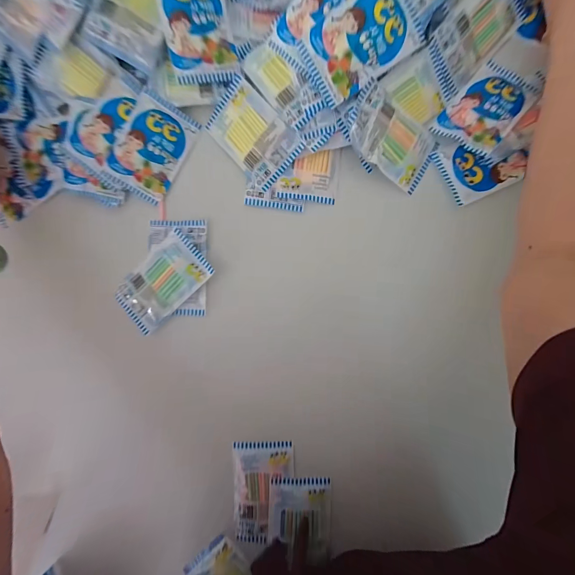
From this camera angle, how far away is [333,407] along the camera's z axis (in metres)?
0.332

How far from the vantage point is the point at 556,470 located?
0.602ft

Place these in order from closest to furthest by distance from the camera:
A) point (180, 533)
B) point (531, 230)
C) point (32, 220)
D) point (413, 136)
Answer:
point (531, 230) → point (413, 136) → point (32, 220) → point (180, 533)

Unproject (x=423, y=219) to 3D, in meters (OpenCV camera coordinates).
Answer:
(0.144, -0.072, 0.305)

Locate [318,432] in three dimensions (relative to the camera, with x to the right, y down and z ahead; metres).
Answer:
(0.034, 0.163, 0.325)

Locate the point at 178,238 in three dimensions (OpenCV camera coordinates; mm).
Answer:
(-116, -52, 308)

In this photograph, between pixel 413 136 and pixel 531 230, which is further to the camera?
pixel 413 136

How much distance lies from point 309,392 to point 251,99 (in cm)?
32.6

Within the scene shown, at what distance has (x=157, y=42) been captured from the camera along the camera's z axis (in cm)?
28.5

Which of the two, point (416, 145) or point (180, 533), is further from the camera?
point (180, 533)

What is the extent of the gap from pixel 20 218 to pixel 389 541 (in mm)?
519

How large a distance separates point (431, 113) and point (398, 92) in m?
0.045

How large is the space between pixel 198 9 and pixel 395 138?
0.748ft

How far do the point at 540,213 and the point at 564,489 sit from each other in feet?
0.616

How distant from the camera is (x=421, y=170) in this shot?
306mm

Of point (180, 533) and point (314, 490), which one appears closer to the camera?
point (314, 490)

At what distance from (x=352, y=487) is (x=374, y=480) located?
0.024 m

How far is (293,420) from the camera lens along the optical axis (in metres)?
0.329

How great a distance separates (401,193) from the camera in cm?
30.8

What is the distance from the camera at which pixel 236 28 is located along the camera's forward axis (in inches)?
11.55

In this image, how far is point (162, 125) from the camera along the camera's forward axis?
12.11 inches

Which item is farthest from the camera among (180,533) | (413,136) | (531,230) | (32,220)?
(180,533)

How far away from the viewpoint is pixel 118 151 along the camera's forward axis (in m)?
0.304
